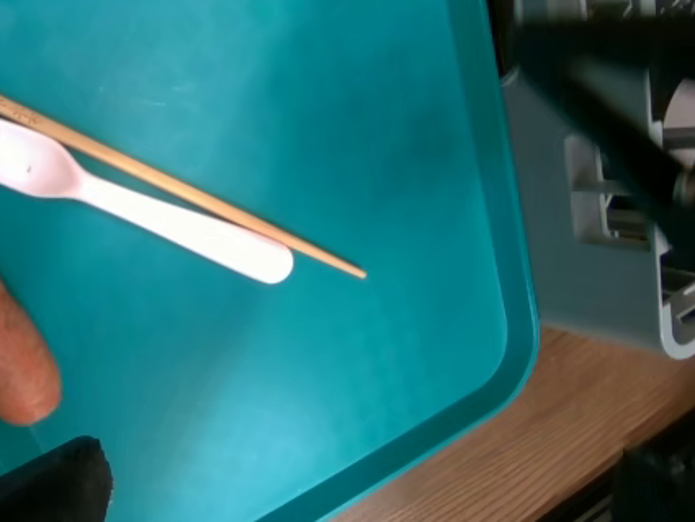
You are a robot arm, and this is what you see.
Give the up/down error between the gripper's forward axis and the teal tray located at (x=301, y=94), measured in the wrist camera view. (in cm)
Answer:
Up 3.8 cm.
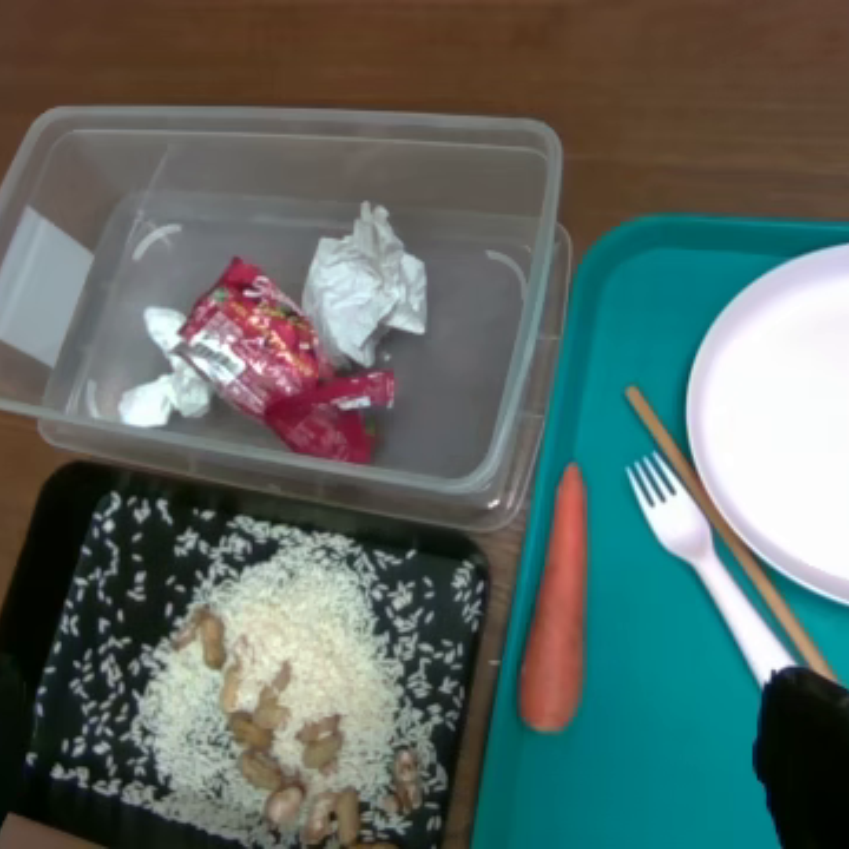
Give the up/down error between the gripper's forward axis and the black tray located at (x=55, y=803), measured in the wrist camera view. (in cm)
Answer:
Down 30.4 cm.
